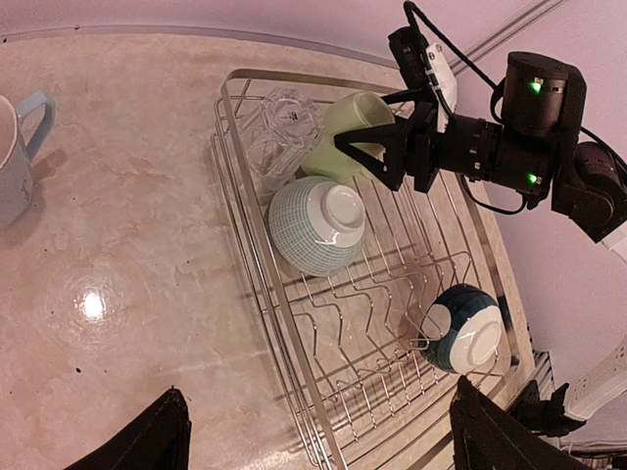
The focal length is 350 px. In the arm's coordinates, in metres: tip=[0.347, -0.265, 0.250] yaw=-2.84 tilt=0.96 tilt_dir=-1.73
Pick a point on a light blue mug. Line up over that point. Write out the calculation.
Light blue mug: pixel (18, 154)
Going straight down, the gripper lands at: (179, 373)
Gap right in the picture ≈ -0.158 m
Gap up in the picture ≈ 0.136 m
Picture right, in the arm's axes = (cos(yaw), sin(yaw)) = (cos(-2.84), sin(-2.84)) = (-0.955, -0.297)
Picture up, in the arm's axes = (-sin(yaw), cos(yaw)) = (0.297, -0.955)
Move = gap right × picture right + gap up × picture up = -0.158 × (-0.955, -0.297) + 0.136 × (0.297, -0.955) = (0.191, -0.083) m
Target = tip + move = (0.347, -0.265) + (0.191, -0.083) = (0.538, -0.348) m
Distance to move = √(0.191² + (-0.083)²) = 0.208 m
Lined up before the move (within 0.02 m)? 0.208 ≥ 0.02, so no
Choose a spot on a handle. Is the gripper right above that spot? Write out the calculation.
Handle: pixel (40, 98)
Going straight down, the gripper lands at: (179, 373)
Gap right in the picture ≈ -0.157 m
Gap up in the picture ≈ 0.184 m
Picture right, in the arm's axes = (cos(yaw), sin(yaw)) = (cos(-2.84), sin(-2.84)) = (-0.955, -0.297)
Picture up, in the arm's axes = (-sin(yaw), cos(yaw)) = (0.297, -0.955)
Move = gap right × picture right + gap up × picture up = -0.157 × (-0.955, -0.297) + 0.184 × (0.297, -0.955) = (0.205, -0.129) m
Target = tip + move = (0.347, -0.265) + (0.205, -0.129) = (0.552, -0.394) m
Distance to move = √(0.205² + (-0.129)²) = 0.242 m
Lined up (within 0.02 m)? 0.242 ≥ 0.02, so no
